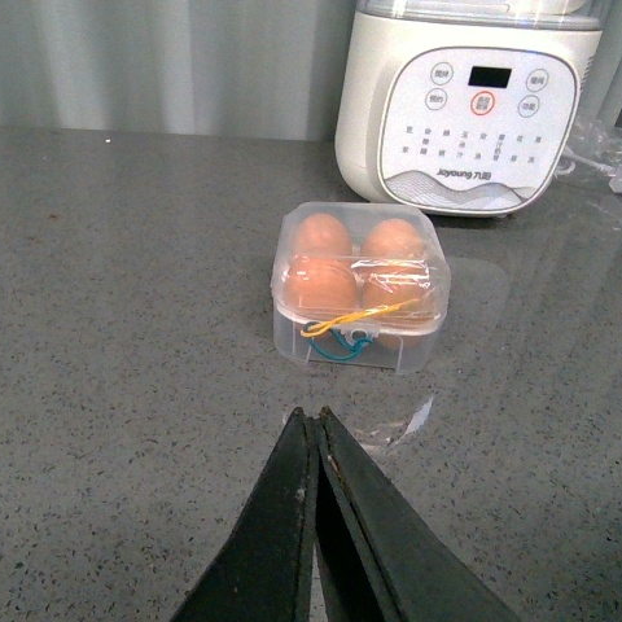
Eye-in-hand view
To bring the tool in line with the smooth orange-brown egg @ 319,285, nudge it right.
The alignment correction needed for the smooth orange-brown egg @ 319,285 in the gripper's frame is 25 mm to the right and 57 mm down.
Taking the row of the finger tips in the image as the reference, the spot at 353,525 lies below it.
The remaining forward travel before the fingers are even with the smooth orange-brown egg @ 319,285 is 177 mm.
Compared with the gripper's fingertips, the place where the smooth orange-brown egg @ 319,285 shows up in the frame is higher.
